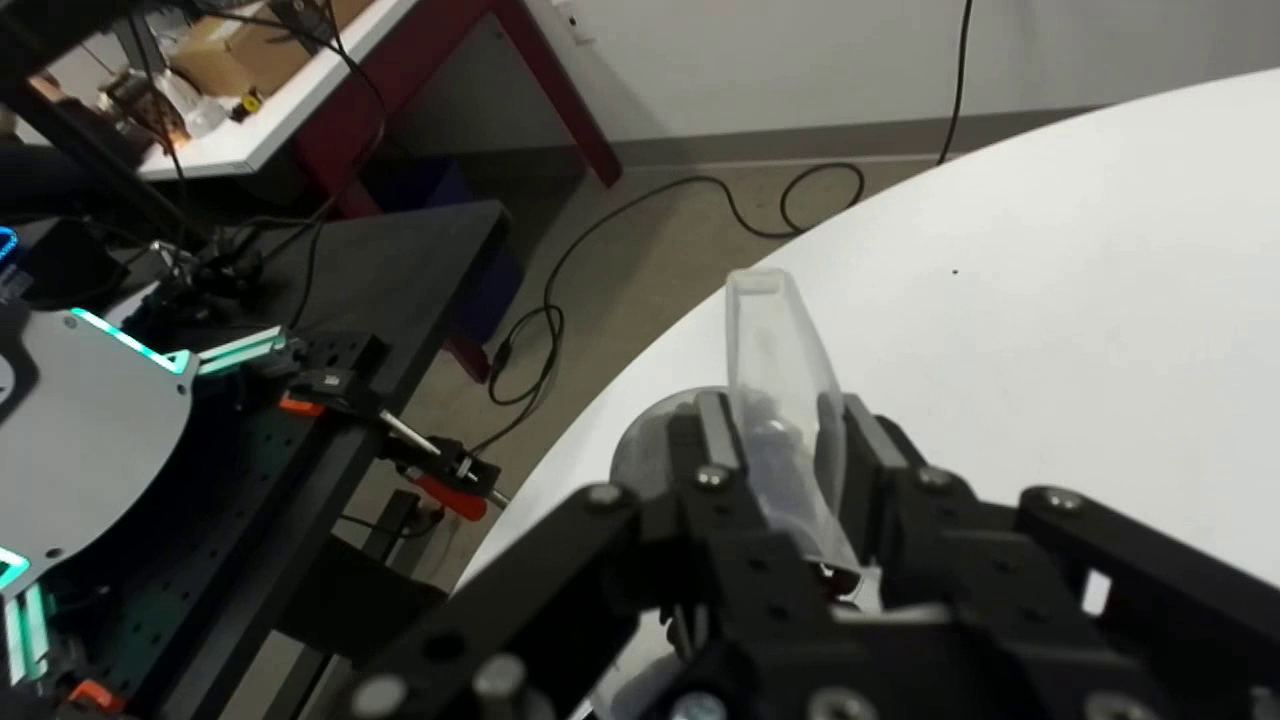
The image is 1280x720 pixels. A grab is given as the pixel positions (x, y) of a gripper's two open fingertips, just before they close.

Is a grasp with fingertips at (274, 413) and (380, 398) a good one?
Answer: Yes

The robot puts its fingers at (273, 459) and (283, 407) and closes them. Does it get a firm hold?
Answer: No

